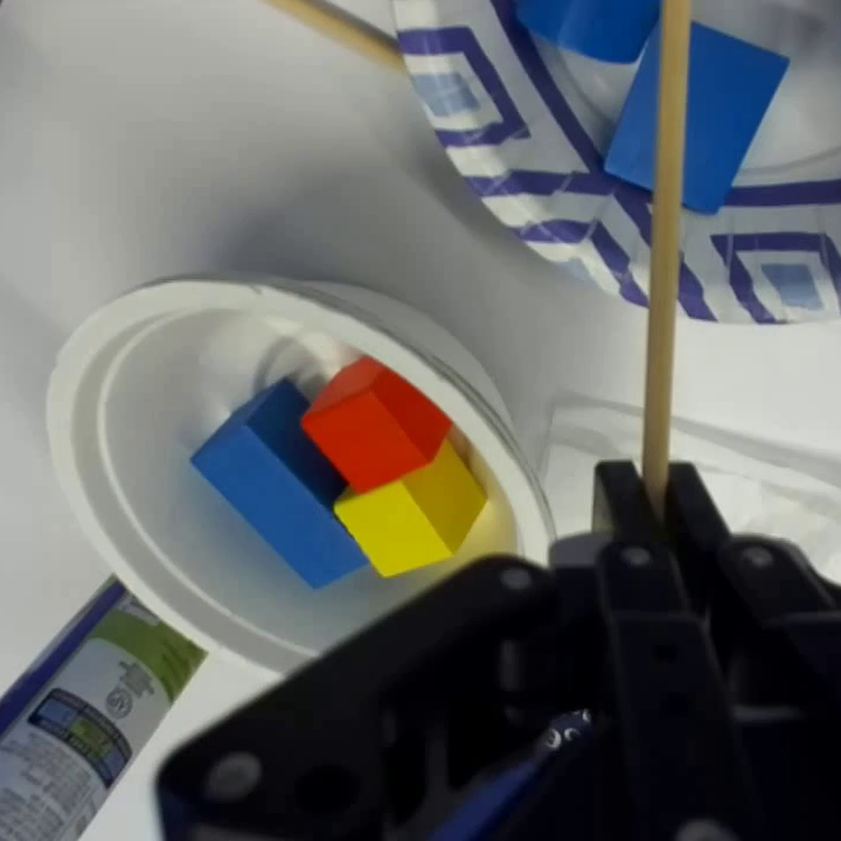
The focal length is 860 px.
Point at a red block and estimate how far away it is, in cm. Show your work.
Pixel: (374, 424)
Edges: (329, 383), (414, 469)
Span in the image = sqrt((414 - 329)^2 + (469 - 383)^2) = 121 px
Real span: about 3.6 cm
Distance = focal length * real span / span in the image = 860 * 3.6 / 121 = 25.6 cm
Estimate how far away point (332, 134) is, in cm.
23.8
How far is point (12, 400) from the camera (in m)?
0.339
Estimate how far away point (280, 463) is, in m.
0.262
